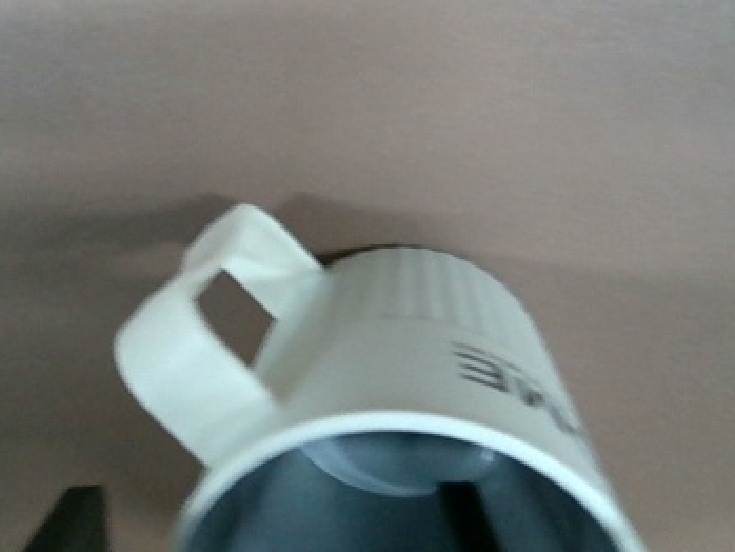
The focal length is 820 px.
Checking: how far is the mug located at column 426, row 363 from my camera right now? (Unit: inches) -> Approx. 5.7 inches.
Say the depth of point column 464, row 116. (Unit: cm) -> Approx. 20.8 centimeters.
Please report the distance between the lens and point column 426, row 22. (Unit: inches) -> Approx. 7.9 inches.
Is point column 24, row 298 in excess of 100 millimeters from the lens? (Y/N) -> Y.
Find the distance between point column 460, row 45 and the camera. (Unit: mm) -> Approx. 202 millimeters.
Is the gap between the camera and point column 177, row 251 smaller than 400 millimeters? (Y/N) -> Y.
